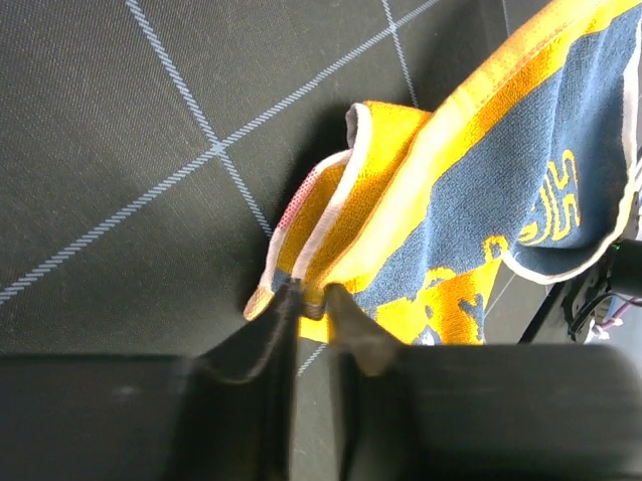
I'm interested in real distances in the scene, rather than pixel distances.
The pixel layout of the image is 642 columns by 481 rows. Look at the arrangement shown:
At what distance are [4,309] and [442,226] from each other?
163mm

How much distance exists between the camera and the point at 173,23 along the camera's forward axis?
0.13m

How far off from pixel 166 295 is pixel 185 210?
0.103ft

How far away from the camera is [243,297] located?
6.40 inches

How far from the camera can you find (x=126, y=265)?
5.19 inches

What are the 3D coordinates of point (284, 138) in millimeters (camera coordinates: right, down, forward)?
(-15, -42, 162)

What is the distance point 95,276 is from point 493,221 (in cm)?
16.2

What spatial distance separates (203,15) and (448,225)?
0.13 m

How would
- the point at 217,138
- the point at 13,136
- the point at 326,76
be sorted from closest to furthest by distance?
the point at 13,136
the point at 217,138
the point at 326,76

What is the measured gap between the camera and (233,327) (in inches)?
6.39

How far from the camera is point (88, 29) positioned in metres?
0.11

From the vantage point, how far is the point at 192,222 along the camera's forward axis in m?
0.14

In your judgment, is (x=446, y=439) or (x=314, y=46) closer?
(x=446, y=439)

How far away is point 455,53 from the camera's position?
0.22m

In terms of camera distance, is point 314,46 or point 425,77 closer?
point 314,46

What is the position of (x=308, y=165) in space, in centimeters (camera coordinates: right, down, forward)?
(-0.5, -3.3, 17.2)

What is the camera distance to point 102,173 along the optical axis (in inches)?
4.83

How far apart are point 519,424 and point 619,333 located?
64.9cm

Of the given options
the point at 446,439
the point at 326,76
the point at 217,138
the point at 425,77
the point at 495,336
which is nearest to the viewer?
the point at 446,439

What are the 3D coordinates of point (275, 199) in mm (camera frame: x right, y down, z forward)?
(-19, -17, 164)

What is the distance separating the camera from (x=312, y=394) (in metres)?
0.20

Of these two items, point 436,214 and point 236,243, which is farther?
point 436,214

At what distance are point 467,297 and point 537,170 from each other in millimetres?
75
